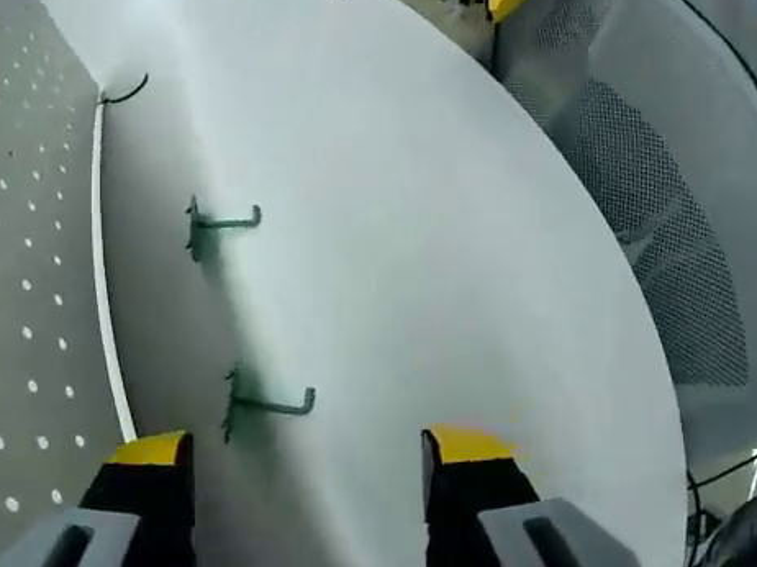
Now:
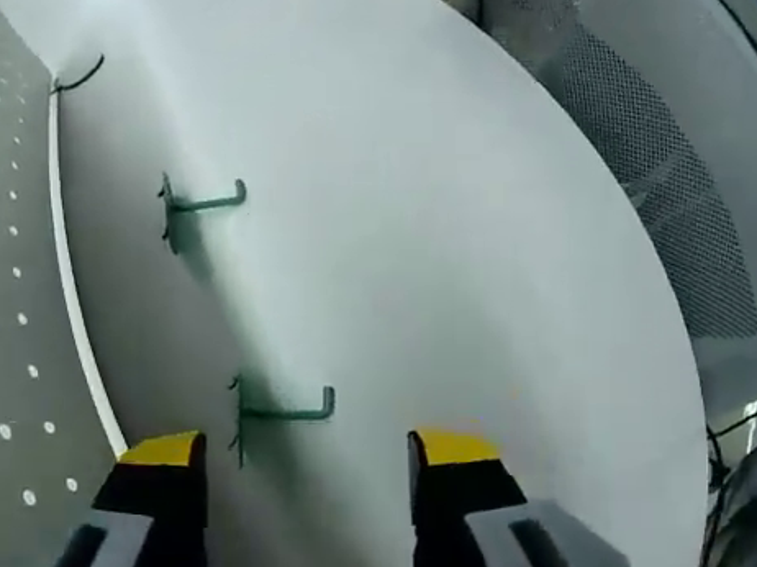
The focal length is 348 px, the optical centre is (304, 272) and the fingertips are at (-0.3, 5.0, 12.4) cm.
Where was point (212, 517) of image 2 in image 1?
[199, 514]
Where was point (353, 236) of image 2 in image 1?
[349, 260]
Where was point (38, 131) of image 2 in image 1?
[84, 143]
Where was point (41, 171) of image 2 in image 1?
[82, 185]
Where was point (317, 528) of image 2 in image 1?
[286, 512]
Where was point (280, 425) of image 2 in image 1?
[265, 415]
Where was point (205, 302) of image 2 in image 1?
[217, 307]
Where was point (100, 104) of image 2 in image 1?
[143, 121]
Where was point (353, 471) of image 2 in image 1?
[324, 464]
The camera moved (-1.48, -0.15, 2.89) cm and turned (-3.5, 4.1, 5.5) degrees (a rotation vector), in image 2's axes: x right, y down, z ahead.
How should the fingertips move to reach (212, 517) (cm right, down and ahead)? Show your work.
Same point in image 1: (199, 514)
Lens distortion: too large to triangulate
Depth: about 13.6 cm
Right of the camera: about -4.6 cm
Down from the camera: about 12.1 cm
From the fingertips = (right, down, depth) - fingertips = (-4.6, 12.1, 13.6) - (-0.3, 5.0, 12.4) = (-4.3, 7.1, 1.2) cm
Would the fingertips close on that exact spot? no
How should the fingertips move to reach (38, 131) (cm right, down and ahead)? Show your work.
Same point in image 1: (84, 143)
Lens distortion: too large to triangulate
Depth: about 18.9 cm
Right of the camera: about -20.1 cm
Down from the camera: about -10.6 cm
From the fingertips = (right, down, depth) - fingertips = (-20.1, -10.6, 18.9) - (-0.3, 5.0, 12.4) = (-19.8, -15.6, 6.5) cm
Would the fingertips close on that exact spot? no
